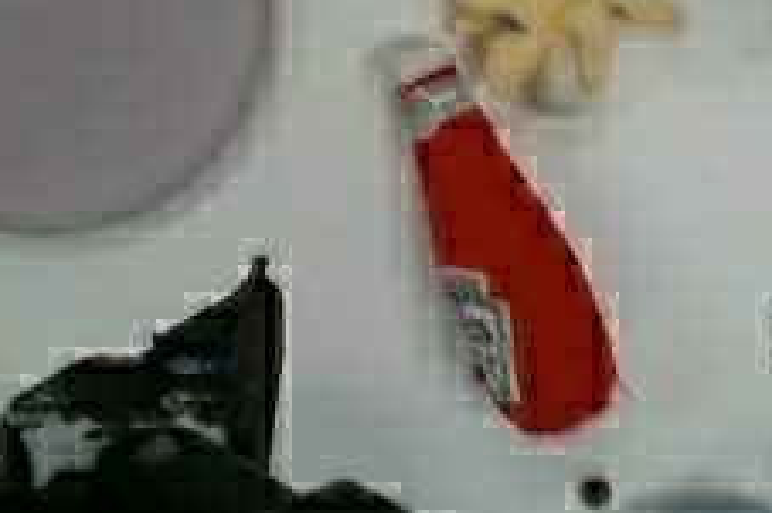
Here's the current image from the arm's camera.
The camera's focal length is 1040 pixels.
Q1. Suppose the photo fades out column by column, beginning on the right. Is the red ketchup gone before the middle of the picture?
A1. Yes

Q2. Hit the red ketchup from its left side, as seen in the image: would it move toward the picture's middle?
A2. No

